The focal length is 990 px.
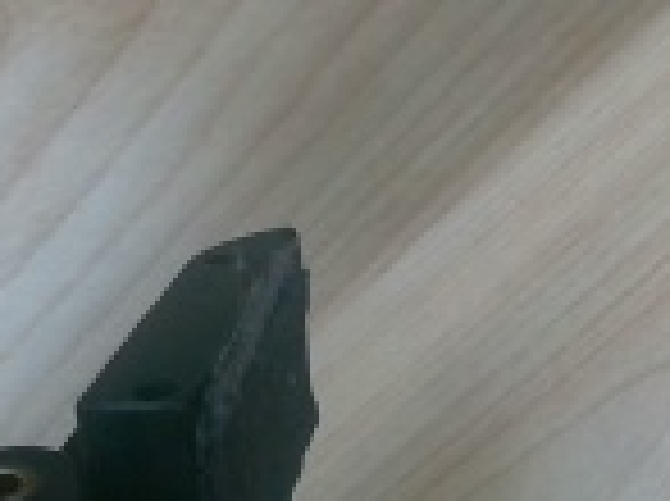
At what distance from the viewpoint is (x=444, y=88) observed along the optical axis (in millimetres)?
183

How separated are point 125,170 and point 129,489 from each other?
4.22 inches

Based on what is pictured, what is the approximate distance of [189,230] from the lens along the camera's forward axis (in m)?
0.18

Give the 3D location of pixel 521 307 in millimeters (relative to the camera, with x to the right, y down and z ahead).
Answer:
(33, 10, 171)

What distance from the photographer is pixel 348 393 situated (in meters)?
0.17

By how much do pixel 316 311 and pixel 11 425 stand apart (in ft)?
0.17

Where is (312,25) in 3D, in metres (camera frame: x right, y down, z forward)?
(-0.003, -0.041, 0.187)

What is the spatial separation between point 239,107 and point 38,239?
0.04 meters

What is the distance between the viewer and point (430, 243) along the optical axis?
17.4 cm

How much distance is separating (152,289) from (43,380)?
23mm

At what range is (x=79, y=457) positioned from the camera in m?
0.08

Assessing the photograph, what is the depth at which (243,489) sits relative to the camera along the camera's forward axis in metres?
0.09

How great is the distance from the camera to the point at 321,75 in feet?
0.60

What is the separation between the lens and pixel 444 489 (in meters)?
0.16

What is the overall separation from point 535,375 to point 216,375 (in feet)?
0.32

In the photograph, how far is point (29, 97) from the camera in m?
0.18

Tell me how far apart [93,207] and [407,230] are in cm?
5.4

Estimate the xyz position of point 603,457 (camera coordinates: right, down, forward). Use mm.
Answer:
(46, 35, 162)
